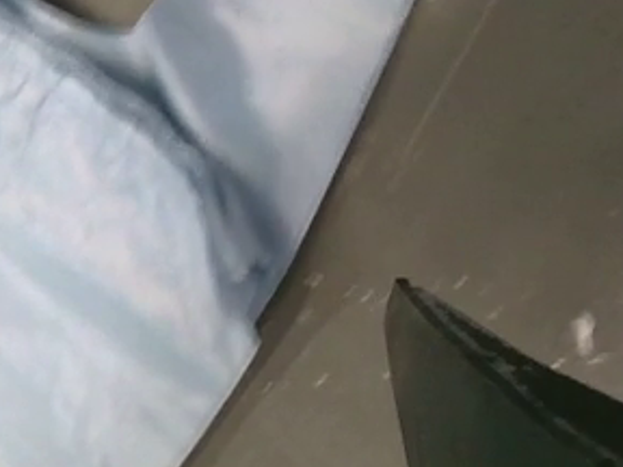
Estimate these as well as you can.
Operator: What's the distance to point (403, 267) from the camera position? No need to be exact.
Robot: 21 cm
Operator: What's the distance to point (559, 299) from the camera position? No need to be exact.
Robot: 20 cm
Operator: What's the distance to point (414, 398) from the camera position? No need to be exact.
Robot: 14 cm
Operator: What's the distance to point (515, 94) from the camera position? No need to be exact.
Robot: 19 cm
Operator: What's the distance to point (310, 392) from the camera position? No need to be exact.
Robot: 24 cm
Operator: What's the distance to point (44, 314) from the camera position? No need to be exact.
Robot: 26 cm
